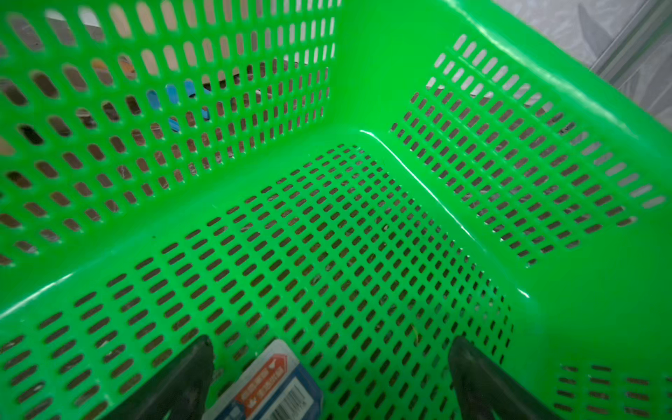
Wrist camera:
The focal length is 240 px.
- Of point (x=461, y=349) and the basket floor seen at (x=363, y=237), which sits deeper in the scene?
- the basket floor seen at (x=363, y=237)
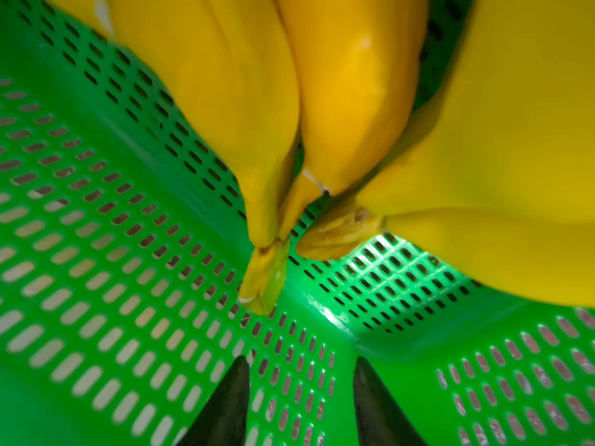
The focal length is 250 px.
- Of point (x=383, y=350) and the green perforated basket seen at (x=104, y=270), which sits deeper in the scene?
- point (x=383, y=350)
